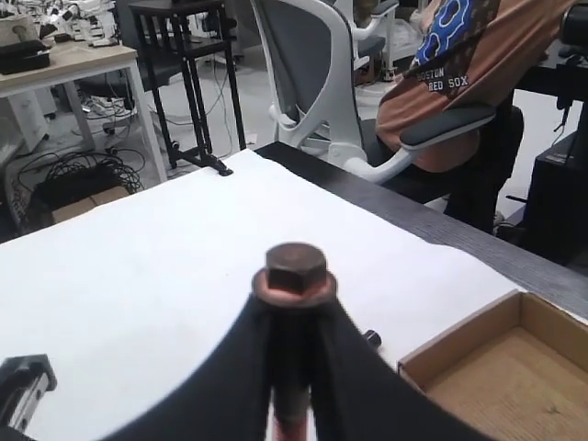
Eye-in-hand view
Input: the rust-coloured bolt how wide
No need to be exact.
Output: approximately 15 millimetres
Input: Depth of the rust-coloured bolt from the viewer? No need to be exact.
Output: approximately 101 millimetres
